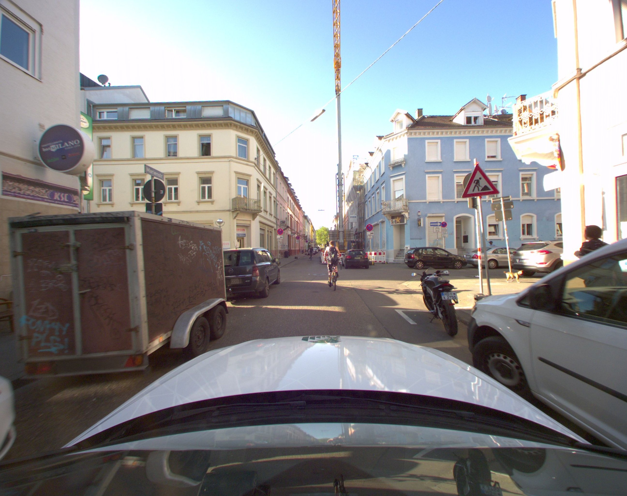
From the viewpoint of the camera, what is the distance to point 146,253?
273 cm

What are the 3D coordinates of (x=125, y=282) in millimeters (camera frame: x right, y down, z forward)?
(-2138, 392, 2607)

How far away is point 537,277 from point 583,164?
5.53 meters

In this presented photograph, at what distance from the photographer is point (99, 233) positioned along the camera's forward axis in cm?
261

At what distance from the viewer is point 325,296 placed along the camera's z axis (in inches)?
288

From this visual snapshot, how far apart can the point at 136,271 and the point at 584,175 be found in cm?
851

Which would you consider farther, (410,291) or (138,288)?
(410,291)

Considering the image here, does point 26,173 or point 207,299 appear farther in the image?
point 26,173

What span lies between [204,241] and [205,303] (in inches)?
43.7

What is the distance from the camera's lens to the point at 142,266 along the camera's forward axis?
267 centimetres

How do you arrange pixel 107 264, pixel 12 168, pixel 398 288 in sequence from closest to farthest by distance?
1. pixel 107 264
2. pixel 12 168
3. pixel 398 288

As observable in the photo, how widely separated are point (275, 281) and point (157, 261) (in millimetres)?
7329

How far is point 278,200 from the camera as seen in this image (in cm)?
3215

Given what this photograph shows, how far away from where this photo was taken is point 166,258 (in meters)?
3.08

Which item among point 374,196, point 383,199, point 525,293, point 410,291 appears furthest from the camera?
point 374,196

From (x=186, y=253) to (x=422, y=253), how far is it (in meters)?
14.5

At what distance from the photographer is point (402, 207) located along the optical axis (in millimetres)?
18700

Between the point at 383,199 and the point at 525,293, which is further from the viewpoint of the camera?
the point at 383,199

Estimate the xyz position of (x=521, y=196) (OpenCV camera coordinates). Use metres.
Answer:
(16.63, -4.06, 19.12)

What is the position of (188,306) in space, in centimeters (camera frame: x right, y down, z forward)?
(-195, 88, 353)

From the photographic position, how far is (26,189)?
15.8ft

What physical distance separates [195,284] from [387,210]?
18.4 m

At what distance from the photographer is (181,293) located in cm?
339
